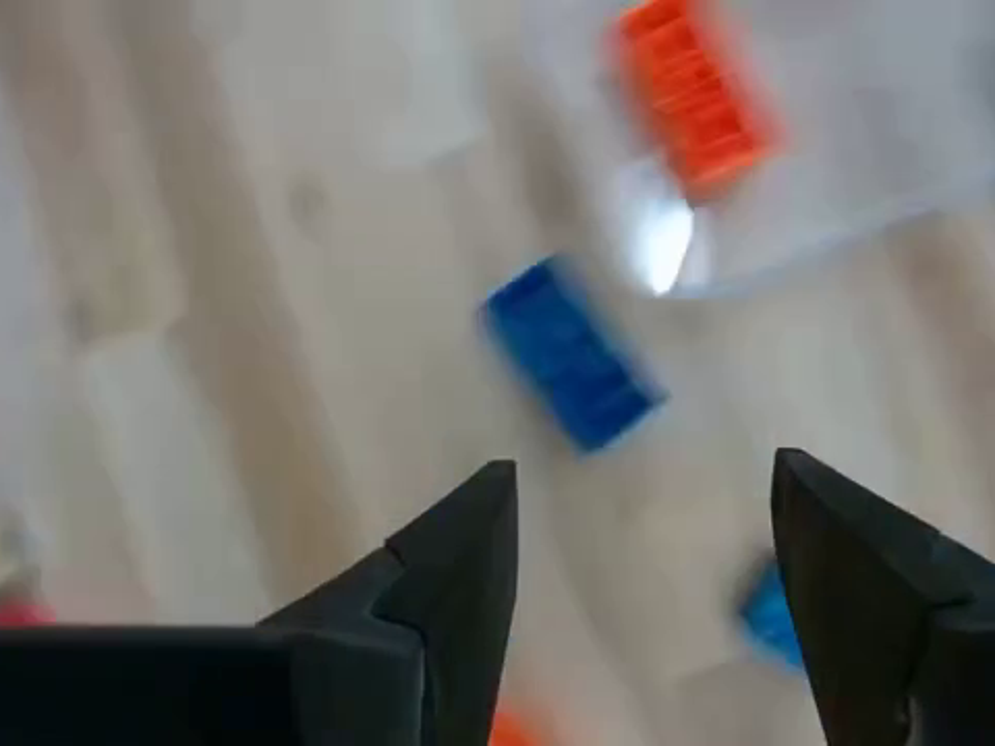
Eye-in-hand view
[request] Could the gripper sweep through the whole left half of the photo and hit the orange brick @ (695, 92)?
[reply] no
[request] If pixel rows were numbered from the bottom of the photo upward, which of the blue brick @ (573, 355) or the orange brick @ (695, 92) would sit on a lower-numbered row?
[reply] the blue brick
[request] If you scatter-plot the objects' pixel coordinates on matplotlib's default y-up axes without inverting them, which of the blue brick @ (573, 355) or the orange brick @ (695, 92) is plotted higher?
[reply] the blue brick
[request] Which half of the photo would you search to find the orange brick @ (695, 92), right or left?
[reply] right
